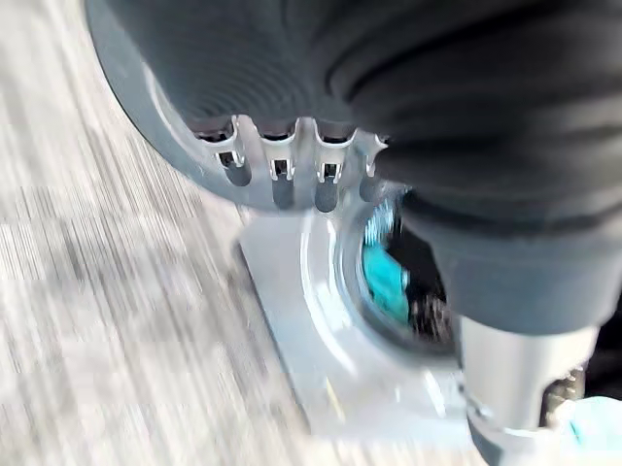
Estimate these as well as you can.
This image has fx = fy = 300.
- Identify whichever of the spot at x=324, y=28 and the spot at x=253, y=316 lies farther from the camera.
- The spot at x=253, y=316.
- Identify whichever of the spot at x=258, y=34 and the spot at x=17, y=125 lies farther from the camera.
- The spot at x=17, y=125.
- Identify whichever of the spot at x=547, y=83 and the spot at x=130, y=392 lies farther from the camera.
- The spot at x=130, y=392.
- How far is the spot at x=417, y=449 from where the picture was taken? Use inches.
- 34.0 in.
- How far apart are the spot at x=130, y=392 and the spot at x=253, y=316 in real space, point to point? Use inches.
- 10.6 in.
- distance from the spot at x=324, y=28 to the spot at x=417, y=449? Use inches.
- 41.0 in.
